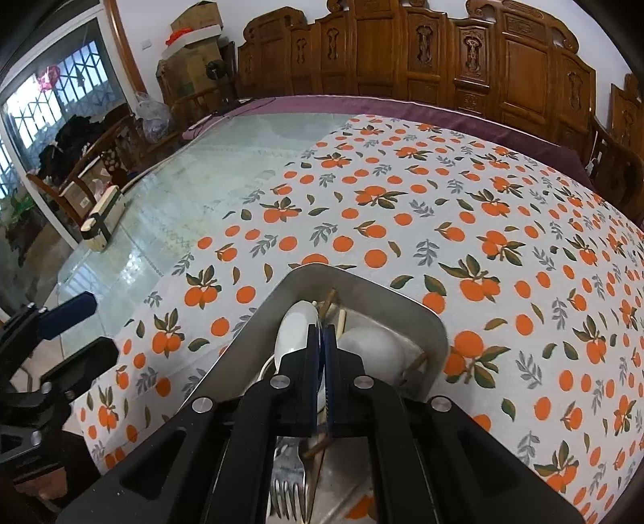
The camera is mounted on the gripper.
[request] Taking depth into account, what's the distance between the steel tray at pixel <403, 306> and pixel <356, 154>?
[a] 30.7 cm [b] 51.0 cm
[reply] a
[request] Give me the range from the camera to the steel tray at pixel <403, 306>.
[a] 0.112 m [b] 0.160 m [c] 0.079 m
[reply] b
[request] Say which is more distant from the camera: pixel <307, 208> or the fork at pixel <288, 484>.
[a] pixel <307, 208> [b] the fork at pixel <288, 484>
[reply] a
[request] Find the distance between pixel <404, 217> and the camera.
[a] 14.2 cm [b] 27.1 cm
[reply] b
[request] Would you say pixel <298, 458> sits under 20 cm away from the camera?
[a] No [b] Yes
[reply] b
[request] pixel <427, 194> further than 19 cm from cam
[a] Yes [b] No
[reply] a
